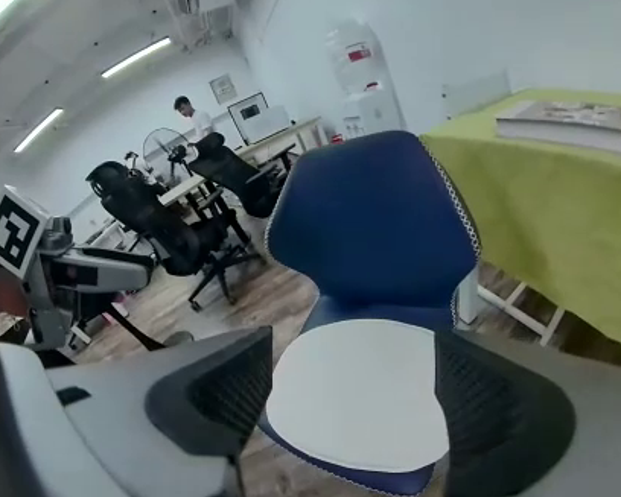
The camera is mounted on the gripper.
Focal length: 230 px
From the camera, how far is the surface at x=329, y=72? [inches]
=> Around 68.5 inches.
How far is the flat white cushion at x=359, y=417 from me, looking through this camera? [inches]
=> Around 15.0 inches.
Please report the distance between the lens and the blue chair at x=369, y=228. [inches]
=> Around 17.5 inches.
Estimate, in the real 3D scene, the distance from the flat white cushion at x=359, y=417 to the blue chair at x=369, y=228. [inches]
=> Around 14.4 inches.
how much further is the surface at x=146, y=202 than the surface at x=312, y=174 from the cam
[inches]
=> Around 29.0 inches.
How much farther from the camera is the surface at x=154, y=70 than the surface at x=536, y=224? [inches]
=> Around 136.4 inches.
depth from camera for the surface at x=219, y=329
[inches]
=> Around 60.7 inches.
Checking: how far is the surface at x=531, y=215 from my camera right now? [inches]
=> Around 11.9 inches.
